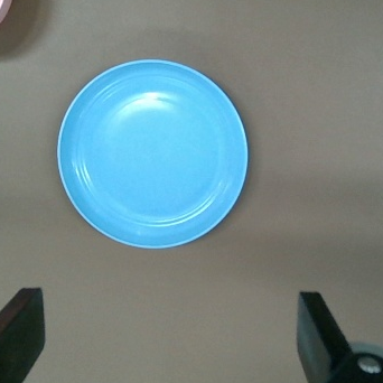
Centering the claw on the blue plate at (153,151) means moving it 4.0 cm left and 1.6 cm up.
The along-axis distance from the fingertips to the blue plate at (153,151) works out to 31.1 cm.
